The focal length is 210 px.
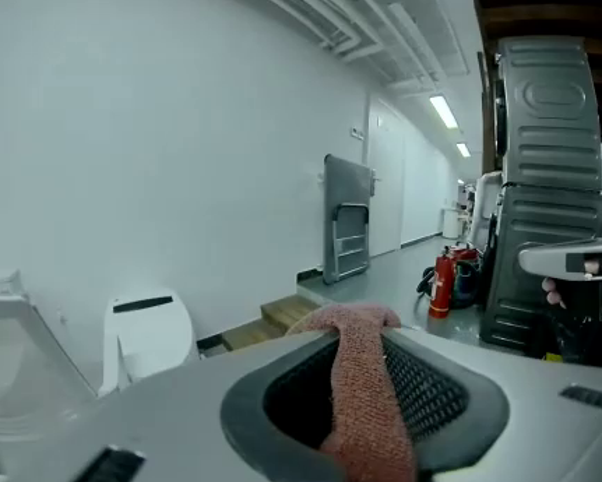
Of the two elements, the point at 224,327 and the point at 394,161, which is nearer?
the point at 224,327

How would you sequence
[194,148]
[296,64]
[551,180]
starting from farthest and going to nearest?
[296,64], [194,148], [551,180]

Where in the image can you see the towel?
(363, 410)

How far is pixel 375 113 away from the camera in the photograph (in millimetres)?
2206

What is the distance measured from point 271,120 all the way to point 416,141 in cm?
284.3

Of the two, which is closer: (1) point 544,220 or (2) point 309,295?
(1) point 544,220

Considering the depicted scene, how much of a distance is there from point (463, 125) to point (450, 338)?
4.119m

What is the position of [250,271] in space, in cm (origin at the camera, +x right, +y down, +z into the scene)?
(-36.8, 22.3, 158.1)

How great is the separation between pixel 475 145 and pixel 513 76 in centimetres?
480.6

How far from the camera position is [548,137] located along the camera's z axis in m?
0.456

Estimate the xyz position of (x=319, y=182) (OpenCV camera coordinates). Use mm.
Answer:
(152, -530, 1867)

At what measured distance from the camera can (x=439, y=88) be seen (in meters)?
1.913

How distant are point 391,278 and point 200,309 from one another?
1609 mm

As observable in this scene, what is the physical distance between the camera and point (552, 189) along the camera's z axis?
0.489m

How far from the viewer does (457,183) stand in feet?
14.017

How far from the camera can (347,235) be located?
188.1 cm

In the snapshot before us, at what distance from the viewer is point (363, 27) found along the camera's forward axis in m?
1.205

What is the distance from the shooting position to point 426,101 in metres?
2.627
